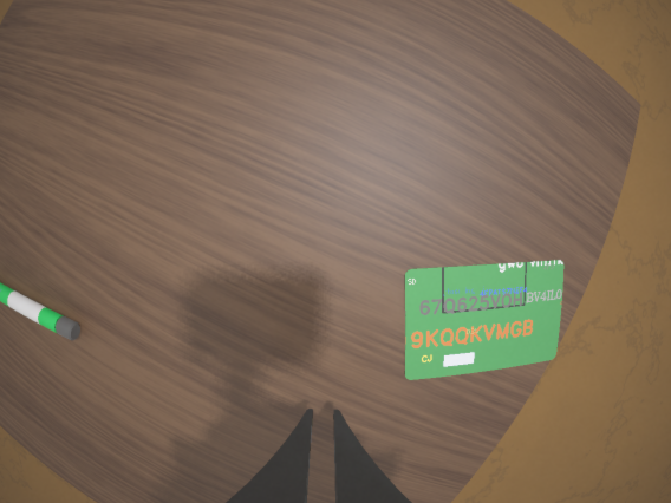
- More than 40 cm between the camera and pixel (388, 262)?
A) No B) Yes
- A
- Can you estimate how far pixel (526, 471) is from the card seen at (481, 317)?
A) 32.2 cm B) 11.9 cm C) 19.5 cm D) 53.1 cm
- B
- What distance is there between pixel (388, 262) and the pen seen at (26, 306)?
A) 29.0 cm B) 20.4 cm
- B
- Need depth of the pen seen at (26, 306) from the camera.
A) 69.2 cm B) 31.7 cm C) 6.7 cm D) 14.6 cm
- D
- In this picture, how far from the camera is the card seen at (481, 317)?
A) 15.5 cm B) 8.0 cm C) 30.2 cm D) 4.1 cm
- A
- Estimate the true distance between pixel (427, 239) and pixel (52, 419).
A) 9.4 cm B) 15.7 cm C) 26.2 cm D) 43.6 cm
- C
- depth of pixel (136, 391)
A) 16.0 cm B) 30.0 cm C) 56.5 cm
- A
